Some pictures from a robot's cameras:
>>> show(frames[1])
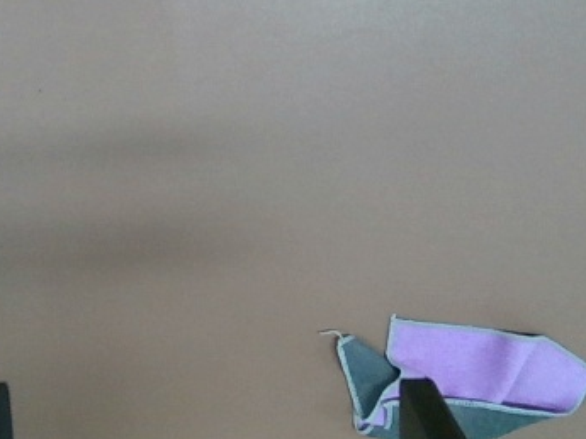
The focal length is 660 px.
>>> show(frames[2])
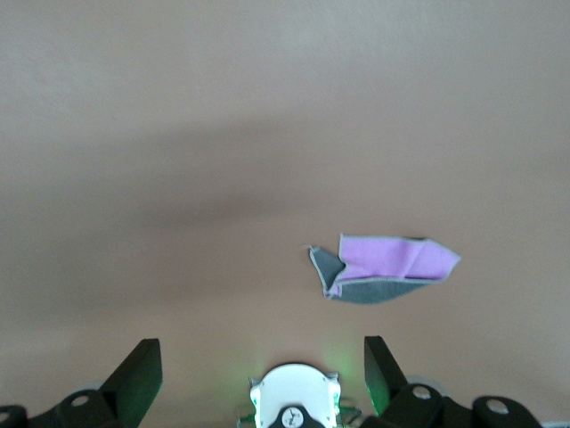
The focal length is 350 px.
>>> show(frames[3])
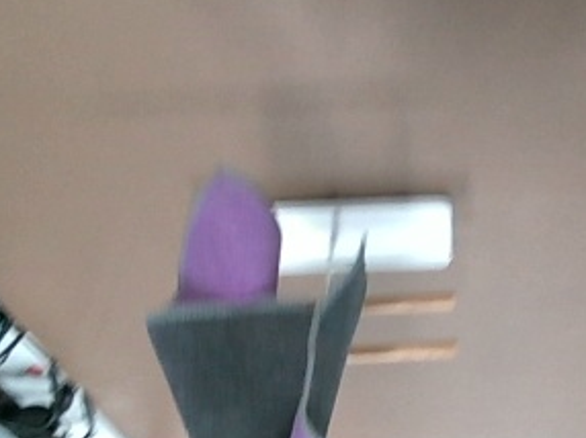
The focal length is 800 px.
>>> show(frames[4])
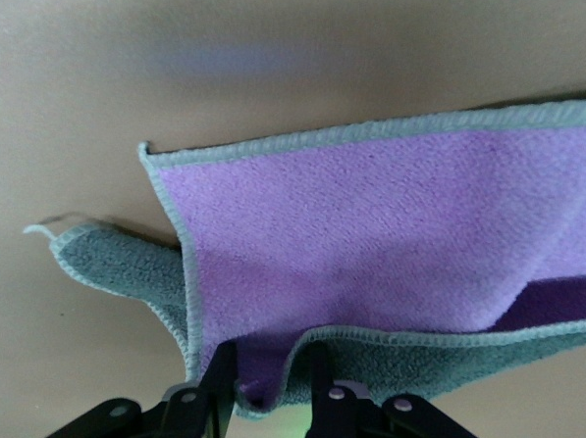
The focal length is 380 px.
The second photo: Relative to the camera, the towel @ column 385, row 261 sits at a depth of 62 cm.
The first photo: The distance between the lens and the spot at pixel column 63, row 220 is 64 cm.
